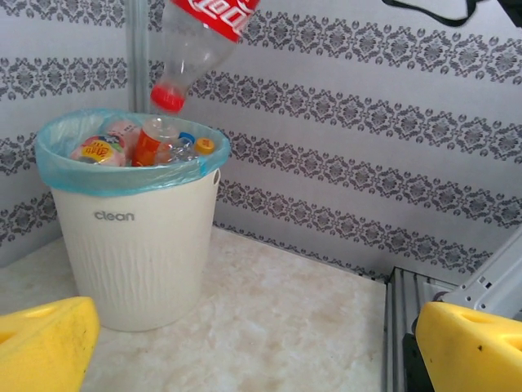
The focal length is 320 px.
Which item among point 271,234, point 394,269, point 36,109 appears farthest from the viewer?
point 271,234

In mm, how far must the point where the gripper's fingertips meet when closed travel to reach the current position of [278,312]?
536

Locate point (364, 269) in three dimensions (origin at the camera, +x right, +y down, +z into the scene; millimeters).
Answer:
(274, 179, 806)

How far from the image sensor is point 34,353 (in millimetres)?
69

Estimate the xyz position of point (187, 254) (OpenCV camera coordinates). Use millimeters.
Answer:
(-107, 87, 504)

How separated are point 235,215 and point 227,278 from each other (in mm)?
254

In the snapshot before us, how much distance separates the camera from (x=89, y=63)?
693 millimetres

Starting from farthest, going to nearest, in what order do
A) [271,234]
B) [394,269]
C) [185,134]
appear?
[271,234], [394,269], [185,134]

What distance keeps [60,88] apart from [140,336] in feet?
1.679

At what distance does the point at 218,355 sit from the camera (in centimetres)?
50.4

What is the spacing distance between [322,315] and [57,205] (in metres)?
0.482

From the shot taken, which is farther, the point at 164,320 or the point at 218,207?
the point at 218,207

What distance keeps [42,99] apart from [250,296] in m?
0.557

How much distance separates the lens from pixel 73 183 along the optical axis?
379 millimetres

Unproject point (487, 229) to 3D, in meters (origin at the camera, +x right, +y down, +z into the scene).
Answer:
(0.486, 0.065, 0.665)

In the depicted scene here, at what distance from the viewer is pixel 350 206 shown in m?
0.757

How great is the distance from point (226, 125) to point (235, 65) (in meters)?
0.141

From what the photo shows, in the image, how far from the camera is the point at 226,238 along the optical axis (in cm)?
79.6

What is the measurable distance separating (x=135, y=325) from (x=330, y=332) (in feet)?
1.100

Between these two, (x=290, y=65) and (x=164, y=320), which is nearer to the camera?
(x=164, y=320)

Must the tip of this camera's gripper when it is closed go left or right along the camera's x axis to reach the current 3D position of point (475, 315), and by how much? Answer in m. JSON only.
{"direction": "right", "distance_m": 0.056}

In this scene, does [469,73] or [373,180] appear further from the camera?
[373,180]

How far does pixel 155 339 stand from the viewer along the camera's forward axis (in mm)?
514

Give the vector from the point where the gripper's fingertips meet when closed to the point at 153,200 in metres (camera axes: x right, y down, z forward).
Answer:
(-0.133, -0.032, 0.324)

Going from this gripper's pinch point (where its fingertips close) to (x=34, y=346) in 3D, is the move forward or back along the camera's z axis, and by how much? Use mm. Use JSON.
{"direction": "back", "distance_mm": 25}

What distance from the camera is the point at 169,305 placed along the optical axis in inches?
20.98

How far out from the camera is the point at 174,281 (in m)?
0.515
